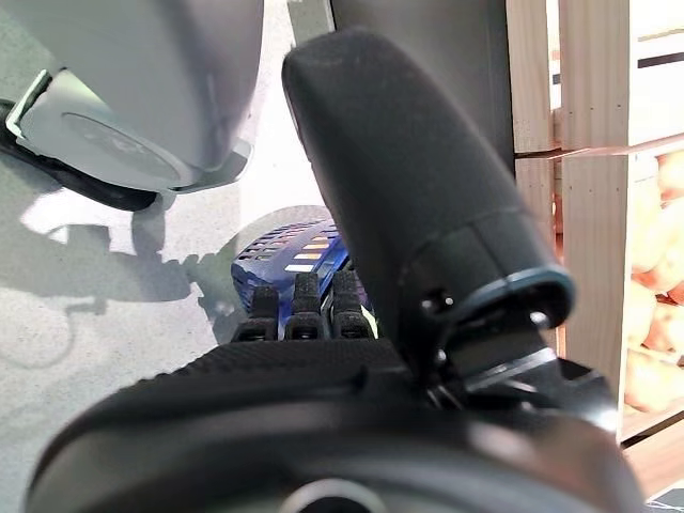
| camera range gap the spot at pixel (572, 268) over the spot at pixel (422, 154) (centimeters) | 26.9 |
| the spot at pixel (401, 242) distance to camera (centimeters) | 5.8 |
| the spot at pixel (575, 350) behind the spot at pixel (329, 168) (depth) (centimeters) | 28.1 |
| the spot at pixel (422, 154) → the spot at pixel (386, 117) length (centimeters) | 1.2 |
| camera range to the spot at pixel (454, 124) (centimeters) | 6.5 |
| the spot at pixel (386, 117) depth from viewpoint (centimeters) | 6.7 |
